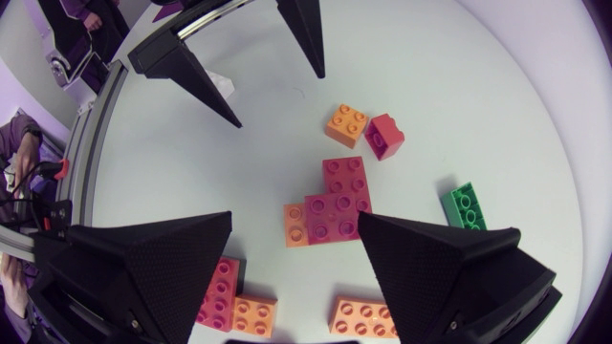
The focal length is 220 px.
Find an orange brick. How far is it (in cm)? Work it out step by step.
Location: (345, 127)
Endpoints: (331, 117), (361, 133)
Apparent size = √((361 - 331)² + (133 - 117)²) = 34 px
Physical size ≈ 3.1 cm
Distance = focal length × physical size / apparent size = 220 × 3.1 / 34 = 20.1 cm
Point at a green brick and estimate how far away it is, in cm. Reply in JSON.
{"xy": [460, 201], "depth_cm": 15.9}
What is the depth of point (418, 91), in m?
0.236
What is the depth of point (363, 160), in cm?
20.3
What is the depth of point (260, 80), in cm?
25.3
